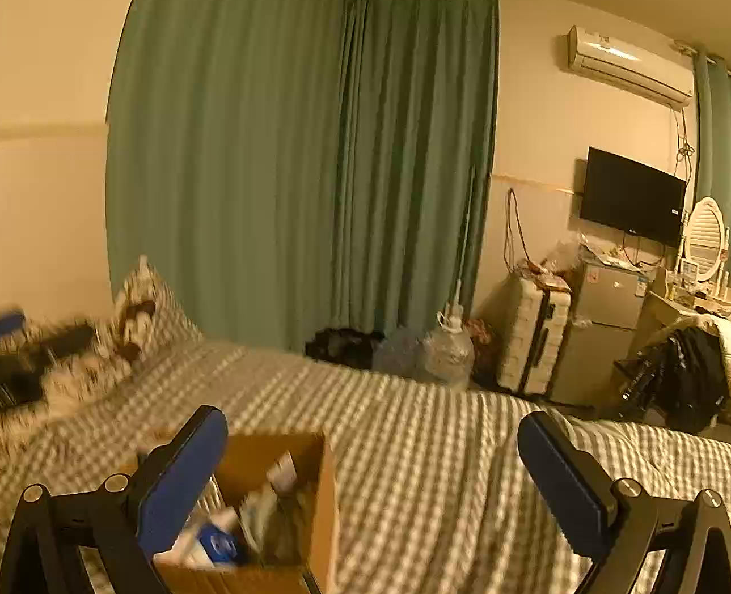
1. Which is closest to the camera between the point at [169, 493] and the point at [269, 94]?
the point at [169, 493]
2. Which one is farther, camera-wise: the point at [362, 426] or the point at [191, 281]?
the point at [191, 281]
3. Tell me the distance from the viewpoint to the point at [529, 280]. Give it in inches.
64.2 inches
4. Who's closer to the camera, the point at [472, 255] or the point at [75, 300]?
the point at [75, 300]
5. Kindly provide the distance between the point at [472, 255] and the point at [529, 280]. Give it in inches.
19.2 inches
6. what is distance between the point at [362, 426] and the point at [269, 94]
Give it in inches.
52.9 inches
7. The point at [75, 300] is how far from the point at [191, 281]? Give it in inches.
19.6 inches
